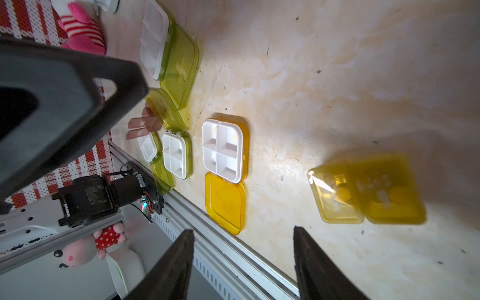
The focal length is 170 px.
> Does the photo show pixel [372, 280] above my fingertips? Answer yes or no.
No
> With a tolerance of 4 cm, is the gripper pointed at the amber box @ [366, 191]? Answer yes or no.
No
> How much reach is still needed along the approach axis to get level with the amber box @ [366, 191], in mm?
21
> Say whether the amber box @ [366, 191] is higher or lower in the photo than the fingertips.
Higher
